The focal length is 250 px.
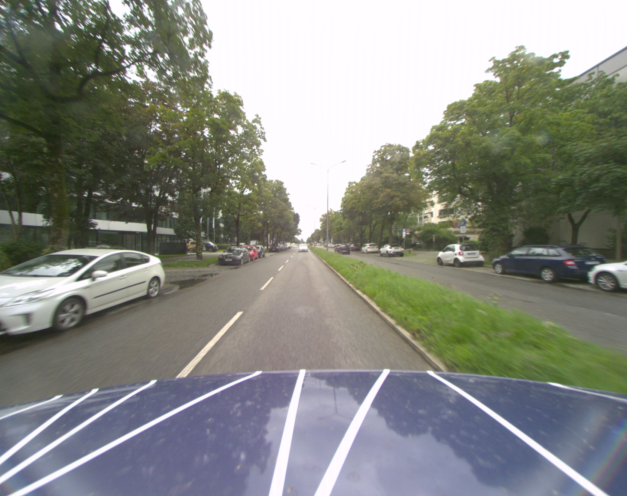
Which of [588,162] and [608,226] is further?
[608,226]

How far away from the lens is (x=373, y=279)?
852 cm

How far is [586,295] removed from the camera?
8.58 metres

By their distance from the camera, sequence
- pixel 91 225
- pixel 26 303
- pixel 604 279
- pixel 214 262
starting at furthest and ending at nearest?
pixel 214 262 > pixel 91 225 > pixel 604 279 > pixel 26 303

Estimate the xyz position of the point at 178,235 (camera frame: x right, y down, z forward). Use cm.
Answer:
(-2402, -217, 4304)

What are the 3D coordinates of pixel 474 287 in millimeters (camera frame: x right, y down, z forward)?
(5876, 1447, 9426)

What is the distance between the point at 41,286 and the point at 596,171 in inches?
684

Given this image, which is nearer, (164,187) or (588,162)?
(588,162)

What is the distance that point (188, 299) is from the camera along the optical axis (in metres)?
7.76

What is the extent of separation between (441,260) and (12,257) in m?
25.6

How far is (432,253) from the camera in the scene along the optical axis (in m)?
33.5

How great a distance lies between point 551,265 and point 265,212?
1511 inches

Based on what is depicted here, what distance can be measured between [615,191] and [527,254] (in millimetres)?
3401

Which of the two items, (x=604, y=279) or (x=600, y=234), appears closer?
(x=604, y=279)

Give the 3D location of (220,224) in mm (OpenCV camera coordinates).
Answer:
(-21521, -5548, 56250)

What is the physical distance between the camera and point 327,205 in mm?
27249

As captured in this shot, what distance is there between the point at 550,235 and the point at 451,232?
1780 centimetres

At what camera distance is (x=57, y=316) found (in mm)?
4413

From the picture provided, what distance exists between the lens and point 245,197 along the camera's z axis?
25195mm

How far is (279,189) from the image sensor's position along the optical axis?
148 feet

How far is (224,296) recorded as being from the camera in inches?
317

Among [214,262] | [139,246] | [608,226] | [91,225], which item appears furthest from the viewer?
[139,246]

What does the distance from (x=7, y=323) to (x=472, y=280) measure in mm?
14106
